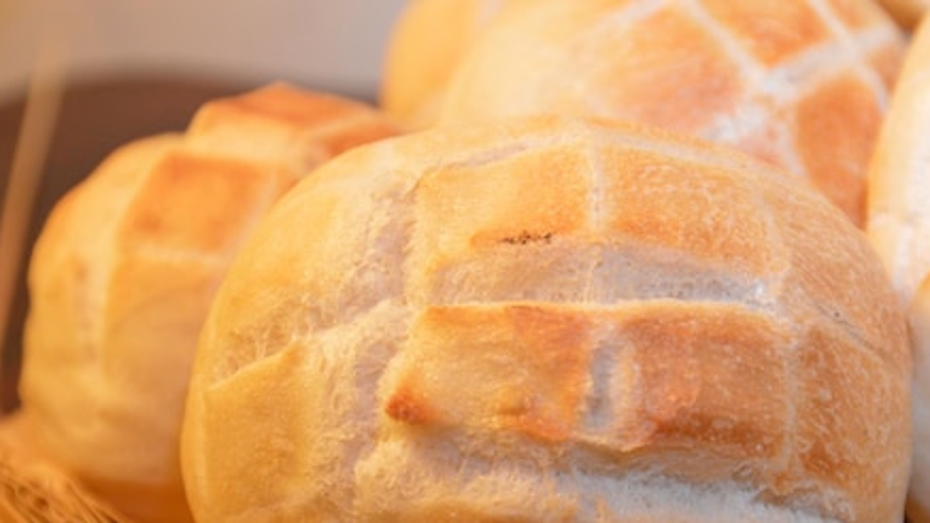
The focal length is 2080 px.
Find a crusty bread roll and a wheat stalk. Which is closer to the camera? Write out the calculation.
Crusty bread roll: at (554, 424), depth ≈ 30.6 cm
Wheat stalk: at (52, 507), depth ≈ 36.6 cm
Comparison: 30.6 < 36.6
Answer: crusty bread roll
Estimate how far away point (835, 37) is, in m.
0.382
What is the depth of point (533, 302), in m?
0.312
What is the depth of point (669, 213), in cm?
32.0
